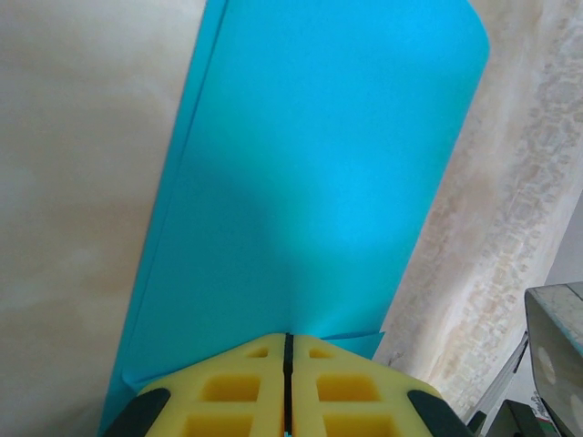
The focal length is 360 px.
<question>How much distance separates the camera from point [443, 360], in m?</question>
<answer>About 0.227 m.</answer>
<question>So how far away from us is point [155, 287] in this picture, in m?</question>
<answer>About 0.062 m.</answer>
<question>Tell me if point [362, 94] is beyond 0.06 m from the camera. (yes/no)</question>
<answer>Yes.</answer>
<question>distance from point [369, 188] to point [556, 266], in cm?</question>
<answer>About 58.9 cm.</answer>
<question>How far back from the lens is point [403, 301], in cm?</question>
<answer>About 14.4 cm.</answer>
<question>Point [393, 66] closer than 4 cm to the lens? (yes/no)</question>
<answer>No.</answer>
